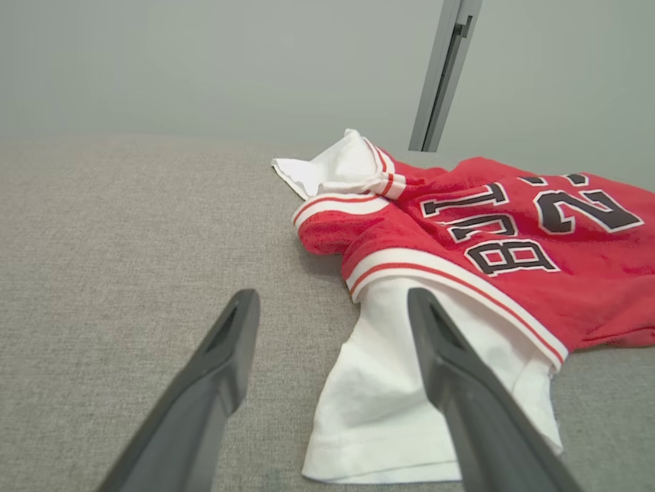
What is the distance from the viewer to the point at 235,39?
62.0 centimetres

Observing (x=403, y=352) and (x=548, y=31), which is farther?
(x=548, y=31)

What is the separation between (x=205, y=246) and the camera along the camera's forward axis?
255 mm

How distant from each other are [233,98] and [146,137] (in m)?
0.30

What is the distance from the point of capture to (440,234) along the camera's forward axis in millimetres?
261

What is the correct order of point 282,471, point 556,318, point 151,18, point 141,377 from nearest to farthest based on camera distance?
point 282,471
point 141,377
point 556,318
point 151,18

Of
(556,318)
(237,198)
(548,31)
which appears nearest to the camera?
(556,318)

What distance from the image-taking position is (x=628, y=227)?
26.0 cm

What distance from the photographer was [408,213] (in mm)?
279

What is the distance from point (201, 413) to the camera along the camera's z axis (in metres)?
0.07

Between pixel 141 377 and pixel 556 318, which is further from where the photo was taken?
pixel 556 318

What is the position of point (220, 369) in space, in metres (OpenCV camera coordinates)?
(-0.021, 0.025, 0.077)

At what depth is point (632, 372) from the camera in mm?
208

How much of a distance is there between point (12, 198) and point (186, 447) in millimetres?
322

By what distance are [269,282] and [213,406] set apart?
0.16 metres

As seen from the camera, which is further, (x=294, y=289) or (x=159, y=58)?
(x=159, y=58)

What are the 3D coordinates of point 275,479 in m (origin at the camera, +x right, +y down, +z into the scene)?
(-0.022, 0.095, 0.154)

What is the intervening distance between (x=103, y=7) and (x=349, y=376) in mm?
691

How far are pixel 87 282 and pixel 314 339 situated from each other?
0.447 feet

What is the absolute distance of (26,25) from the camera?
57.8 cm

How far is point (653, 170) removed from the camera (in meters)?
0.84

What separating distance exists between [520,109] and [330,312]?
717mm

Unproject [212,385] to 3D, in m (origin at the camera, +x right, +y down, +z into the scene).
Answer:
(-0.022, 0.027, 0.074)
